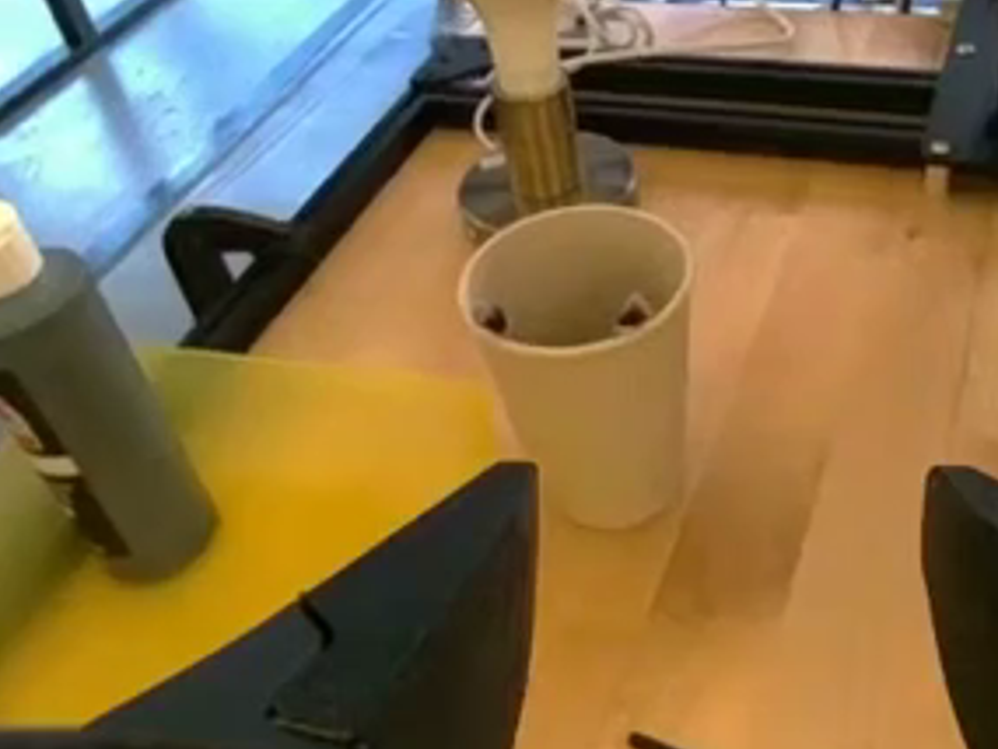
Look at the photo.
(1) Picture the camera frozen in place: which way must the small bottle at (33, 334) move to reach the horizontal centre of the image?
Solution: right
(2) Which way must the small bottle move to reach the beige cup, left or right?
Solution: right
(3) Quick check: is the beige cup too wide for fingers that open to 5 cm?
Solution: yep
